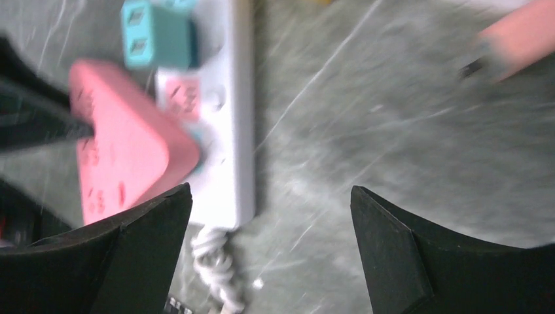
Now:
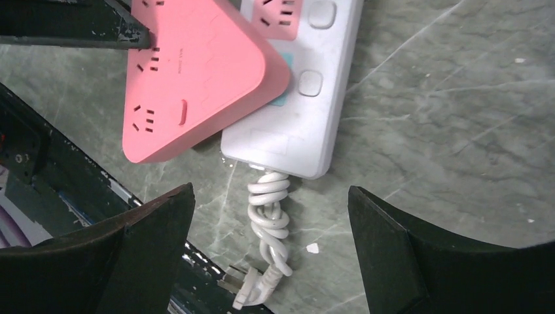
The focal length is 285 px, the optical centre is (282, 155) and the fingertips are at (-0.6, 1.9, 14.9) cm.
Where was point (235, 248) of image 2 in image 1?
[200, 291]
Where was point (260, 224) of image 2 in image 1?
[207, 272]
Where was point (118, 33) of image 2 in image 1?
[66, 130]
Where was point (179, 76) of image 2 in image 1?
[114, 163]
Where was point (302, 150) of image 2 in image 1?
[223, 206]
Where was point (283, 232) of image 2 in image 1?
[227, 275]
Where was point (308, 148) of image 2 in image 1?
[227, 204]
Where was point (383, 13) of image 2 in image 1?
[270, 83]
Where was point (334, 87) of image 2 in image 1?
[235, 153]
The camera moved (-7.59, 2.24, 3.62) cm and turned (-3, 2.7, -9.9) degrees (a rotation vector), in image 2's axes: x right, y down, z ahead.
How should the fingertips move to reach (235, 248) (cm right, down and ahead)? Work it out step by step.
Match in image 1: (200, 291)
Lens distortion: small
Corrected for the turn = (200, 291) rotated by (3, -2.7, 9.9) degrees = (166, 258)
Parallax in x = 166 - 235 = -69 px
Pixels from centre = 166 - 282 = -116 px
Depth = (focal length * move right - pixels from centre * move ahead) / parallax = (285 * (-7.59) - (-116) * 3.62) / (-69) = (-2163.15 - (-419.92)) / (-69) = -1743.23 / (-69) = 25.3 cm
Right of the camera = (x - centre x) * depth / focal length = (235 - 282) * 25.3 / 285 = -4.2 cm
Down from the camera = (y - centre y) * depth / focal length = (248 - 155) * 25.3 / 285 = 8.3 cm
From the fingertips = (right, down, depth) - fingertips = (-4.2, 8.3, 25.3) - (-0.6, 1.9, 14.9) = (-3.6, 6.4, 10.4) cm
Between the fingers? no
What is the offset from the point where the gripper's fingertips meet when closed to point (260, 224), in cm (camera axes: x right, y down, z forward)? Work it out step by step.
Match in image 1: (207, 272)
Lens distortion: small
Corrected for the turn = (207, 272) rotated by (3, -2.7, 9.9) degrees = (176, 241)
Parallax in x = 176 - 260 = -84 px
Pixels from centre = 176 - 282 = -106 px
Depth = (focal length * move right - pixels from centre * move ahead) / parallax = (285 * (-7.59) - (-106) * 3.62) / (-84) = (-2163.15 - (-383.72)) / (-84) = -1779.43 / (-84) = 21.2 cm
Right of the camera = (x - centre x) * depth / focal length = (260 - 282) * 21.2 / 285 = -1.6 cm
Down from the camera = (y - centre y) * depth / focal length = (224 - 155) * 21.2 / 285 = 5.1 cm
From the fingertips = (right, down, depth) - fingertips = (-1.6, 5.1, 21.2) - (-0.6, 1.9, 14.9) = (-1.0, 3.2, 6.3) cm
Between the fingers? no
